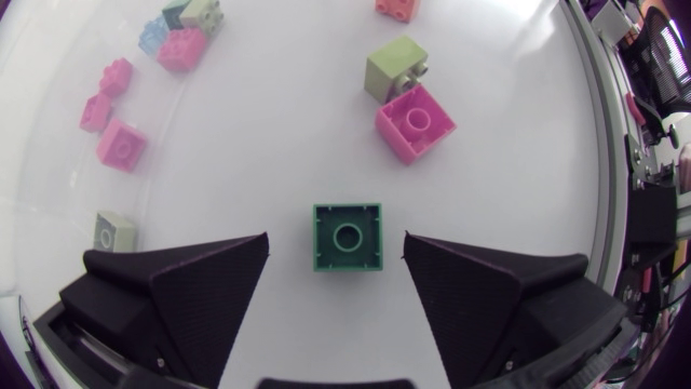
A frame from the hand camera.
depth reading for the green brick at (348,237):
4.5 inches
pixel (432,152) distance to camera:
5.4 inches
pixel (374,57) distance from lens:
4.7 inches
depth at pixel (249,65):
6.2 inches
